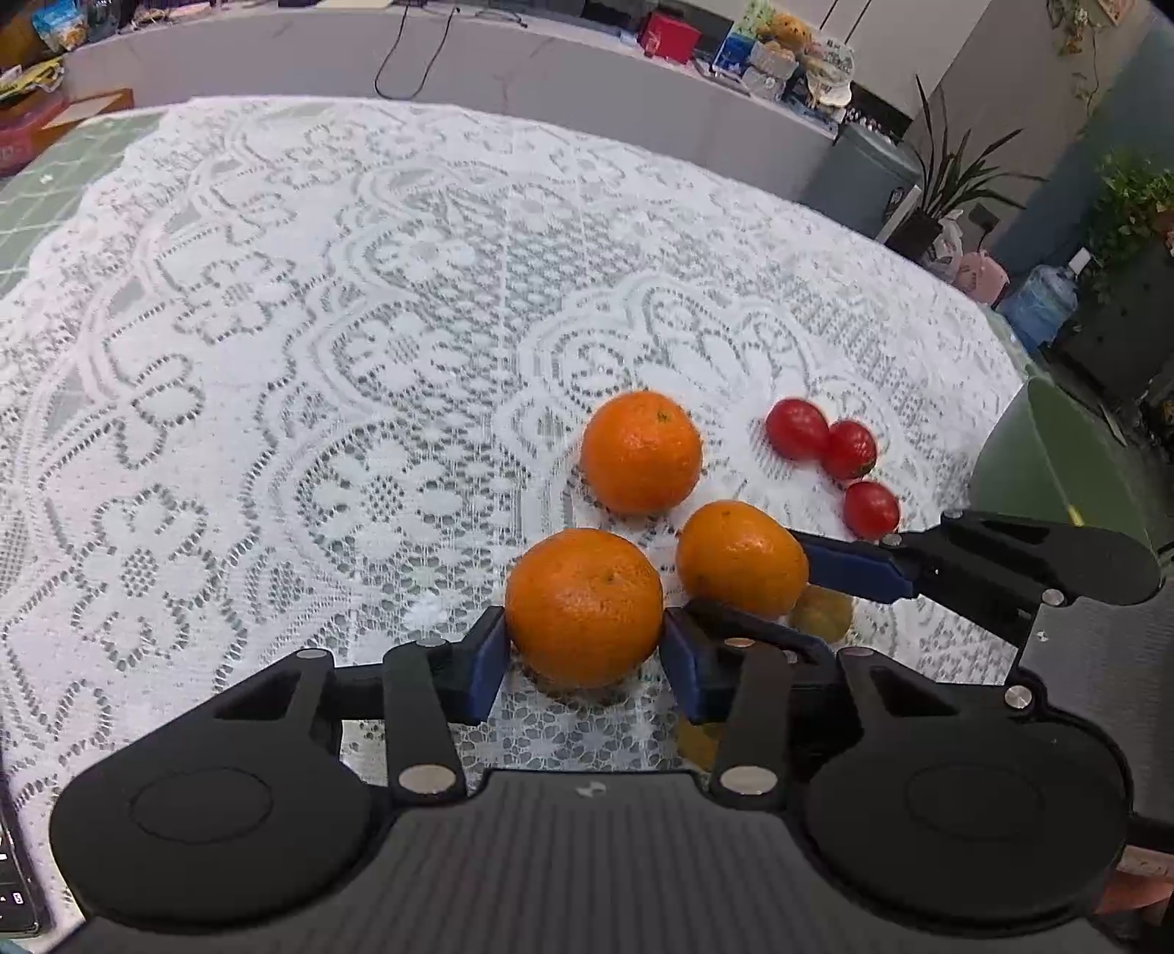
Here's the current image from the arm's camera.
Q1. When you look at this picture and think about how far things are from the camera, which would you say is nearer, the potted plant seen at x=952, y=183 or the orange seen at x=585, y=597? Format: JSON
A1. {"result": "orange"}

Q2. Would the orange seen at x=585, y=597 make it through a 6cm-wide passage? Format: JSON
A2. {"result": true}

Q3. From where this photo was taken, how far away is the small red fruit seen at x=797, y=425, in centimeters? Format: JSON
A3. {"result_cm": 24.6}

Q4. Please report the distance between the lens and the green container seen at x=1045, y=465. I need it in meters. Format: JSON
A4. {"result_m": 0.211}

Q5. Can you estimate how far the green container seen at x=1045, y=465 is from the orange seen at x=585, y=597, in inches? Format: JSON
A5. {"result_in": 9.9}

